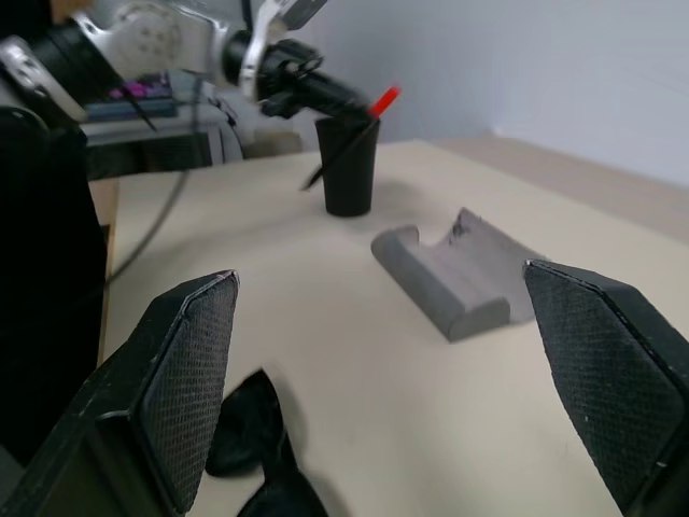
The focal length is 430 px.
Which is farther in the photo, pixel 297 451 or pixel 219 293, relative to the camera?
pixel 297 451

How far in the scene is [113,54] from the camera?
13.68 inches

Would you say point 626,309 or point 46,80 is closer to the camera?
point 626,309

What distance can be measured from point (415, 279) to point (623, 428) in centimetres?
30.7

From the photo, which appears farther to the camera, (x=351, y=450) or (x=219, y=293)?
(x=351, y=450)

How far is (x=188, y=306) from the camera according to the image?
0.243 ft

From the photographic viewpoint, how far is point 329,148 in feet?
1.577

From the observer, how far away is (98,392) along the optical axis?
5.9cm

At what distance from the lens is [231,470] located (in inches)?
8.95

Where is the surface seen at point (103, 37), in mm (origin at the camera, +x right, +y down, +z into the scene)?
(-193, -177, 339)

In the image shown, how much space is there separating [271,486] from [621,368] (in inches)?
7.40

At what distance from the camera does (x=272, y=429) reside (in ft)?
0.778

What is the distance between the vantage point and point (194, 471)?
7.1cm

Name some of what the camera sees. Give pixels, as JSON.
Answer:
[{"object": "black cup", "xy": [350, 171]}]

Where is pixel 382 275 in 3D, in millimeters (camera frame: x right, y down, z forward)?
(41, 18, 419)

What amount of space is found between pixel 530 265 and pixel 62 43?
0.391 meters

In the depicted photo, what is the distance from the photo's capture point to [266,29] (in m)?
0.379

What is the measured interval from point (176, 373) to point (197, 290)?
19 mm
